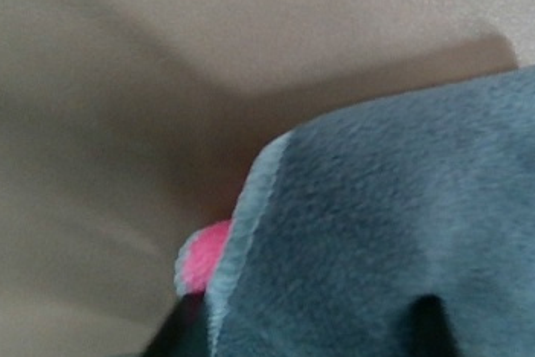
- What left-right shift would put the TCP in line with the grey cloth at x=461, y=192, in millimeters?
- right 38 mm
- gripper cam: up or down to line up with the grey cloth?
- up
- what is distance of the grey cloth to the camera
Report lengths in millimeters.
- 151 mm
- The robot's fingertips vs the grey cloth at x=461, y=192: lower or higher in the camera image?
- lower
